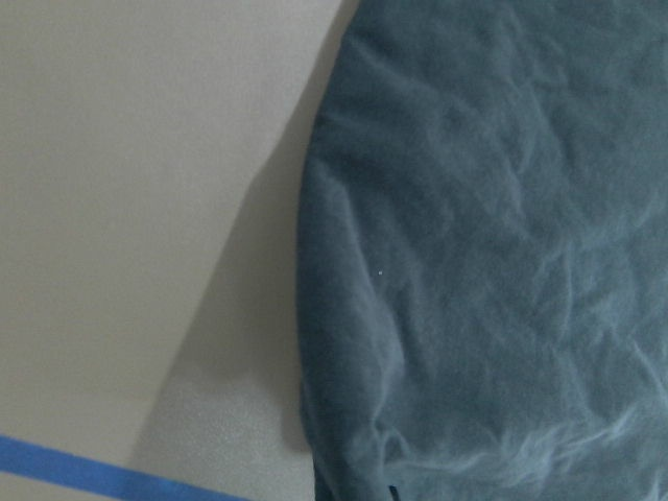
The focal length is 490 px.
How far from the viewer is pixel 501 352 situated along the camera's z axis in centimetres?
20.2

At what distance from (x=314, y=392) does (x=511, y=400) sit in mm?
95

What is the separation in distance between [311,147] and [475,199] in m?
0.066

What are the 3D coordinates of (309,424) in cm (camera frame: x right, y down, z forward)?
(-0.8, 5.7, 16.1)

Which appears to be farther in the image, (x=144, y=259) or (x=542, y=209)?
(x=542, y=209)

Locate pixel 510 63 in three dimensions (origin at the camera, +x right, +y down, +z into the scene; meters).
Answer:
(0.066, -0.071, 0.180)

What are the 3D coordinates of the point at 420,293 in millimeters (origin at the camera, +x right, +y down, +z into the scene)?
(32, 15, 180)

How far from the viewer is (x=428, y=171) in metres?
0.169

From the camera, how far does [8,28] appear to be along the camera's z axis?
0.388 feet

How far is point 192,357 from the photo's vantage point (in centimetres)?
15.2

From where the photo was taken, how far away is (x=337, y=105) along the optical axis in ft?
0.511

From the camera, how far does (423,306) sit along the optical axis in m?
0.182

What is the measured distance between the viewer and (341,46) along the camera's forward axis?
0.154 metres

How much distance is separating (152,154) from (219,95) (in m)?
0.026

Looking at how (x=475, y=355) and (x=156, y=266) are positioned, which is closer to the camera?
(x=156, y=266)

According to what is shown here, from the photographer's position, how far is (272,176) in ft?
0.500

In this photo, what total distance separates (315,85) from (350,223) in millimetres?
46

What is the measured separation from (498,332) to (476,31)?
0.381 ft

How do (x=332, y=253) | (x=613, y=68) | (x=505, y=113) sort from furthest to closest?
(x=613, y=68) → (x=505, y=113) → (x=332, y=253)

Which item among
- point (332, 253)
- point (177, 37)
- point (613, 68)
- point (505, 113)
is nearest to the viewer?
point (177, 37)

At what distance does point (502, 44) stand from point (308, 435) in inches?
6.12

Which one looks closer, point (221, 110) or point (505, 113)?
point (221, 110)

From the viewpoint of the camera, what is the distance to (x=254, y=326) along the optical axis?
0.159 meters
